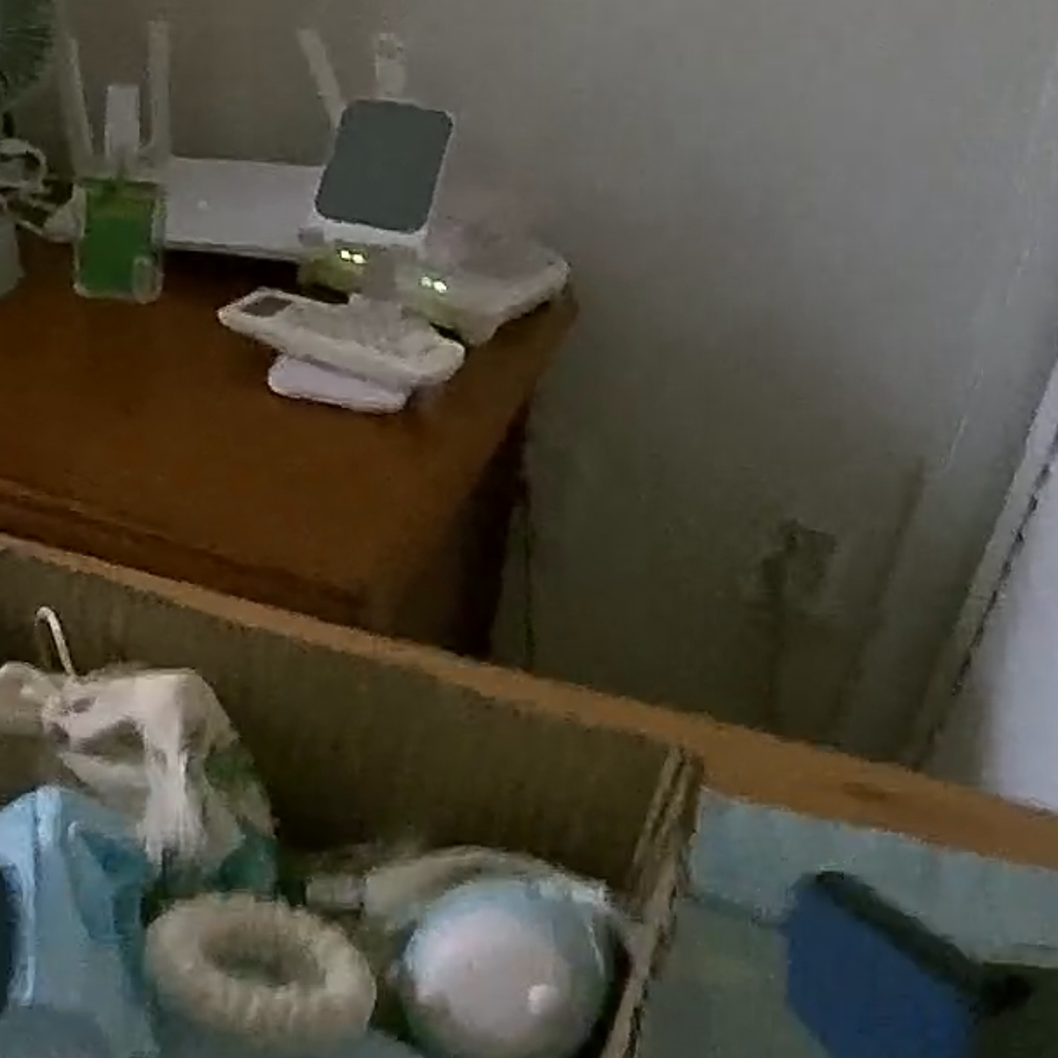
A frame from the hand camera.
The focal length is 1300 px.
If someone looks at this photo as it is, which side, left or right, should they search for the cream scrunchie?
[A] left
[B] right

A

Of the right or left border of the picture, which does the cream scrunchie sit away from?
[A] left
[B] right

B

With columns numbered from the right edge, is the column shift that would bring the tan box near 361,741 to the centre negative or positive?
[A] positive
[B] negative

B

